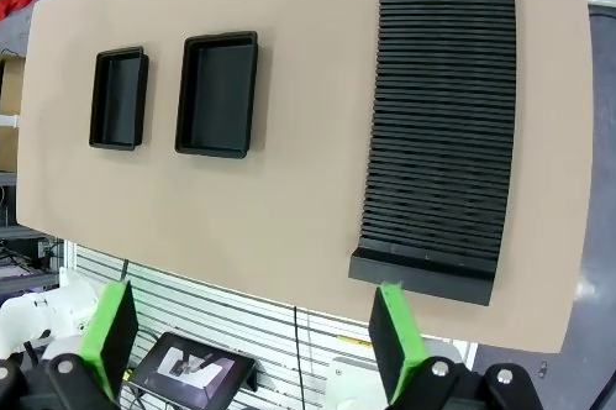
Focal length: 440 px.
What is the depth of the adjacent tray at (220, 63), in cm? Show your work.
Actual size ≈ 19.1 cm
Opposite edges: (211, 156), (222, 35)
Size in the image = √((222 - 211)² + (156 - 35)²) = 121 px
Depth = focal length × actual size / size in the image = 440 × 19.1 / 121 = 69.5 cm
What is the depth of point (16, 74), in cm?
210.9
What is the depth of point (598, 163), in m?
1.04
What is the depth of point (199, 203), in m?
0.72
